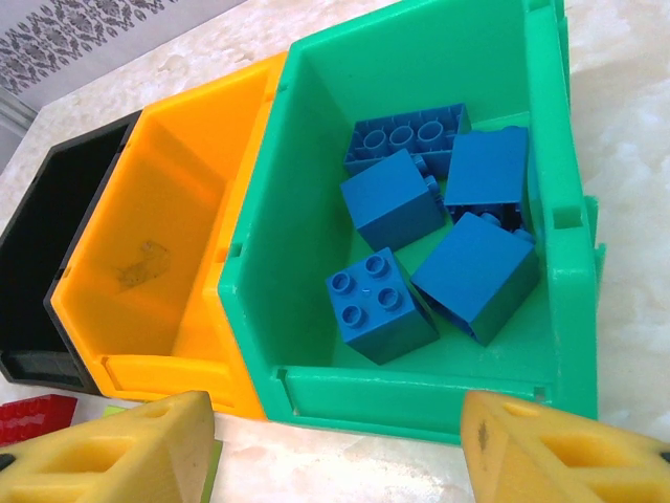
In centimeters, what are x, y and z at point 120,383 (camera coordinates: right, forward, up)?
(-11.7, 22.3, -6.9)

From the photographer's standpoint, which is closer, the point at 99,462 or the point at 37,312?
the point at 99,462

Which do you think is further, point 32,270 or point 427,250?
point 32,270

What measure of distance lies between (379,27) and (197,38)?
400 millimetres

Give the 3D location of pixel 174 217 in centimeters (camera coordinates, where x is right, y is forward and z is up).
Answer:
(-10.9, 27.8, 2.6)

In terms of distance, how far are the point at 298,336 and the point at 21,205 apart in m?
0.269

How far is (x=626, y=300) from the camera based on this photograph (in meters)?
0.159

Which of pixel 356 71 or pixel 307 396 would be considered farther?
pixel 356 71

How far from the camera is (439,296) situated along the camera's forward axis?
161 millimetres

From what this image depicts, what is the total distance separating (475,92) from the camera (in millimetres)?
207

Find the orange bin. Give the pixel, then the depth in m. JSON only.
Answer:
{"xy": [178, 210], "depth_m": 0.282}

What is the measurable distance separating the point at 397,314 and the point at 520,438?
90 mm

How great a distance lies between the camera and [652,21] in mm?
208

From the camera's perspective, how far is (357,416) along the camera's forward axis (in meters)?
0.154

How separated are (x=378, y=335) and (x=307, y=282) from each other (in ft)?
0.148

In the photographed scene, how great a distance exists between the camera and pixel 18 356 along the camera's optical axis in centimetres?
28.4

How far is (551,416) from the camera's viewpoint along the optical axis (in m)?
0.076

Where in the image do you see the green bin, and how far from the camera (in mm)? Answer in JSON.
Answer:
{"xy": [314, 189], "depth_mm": 207}

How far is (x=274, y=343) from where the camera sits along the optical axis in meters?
0.166
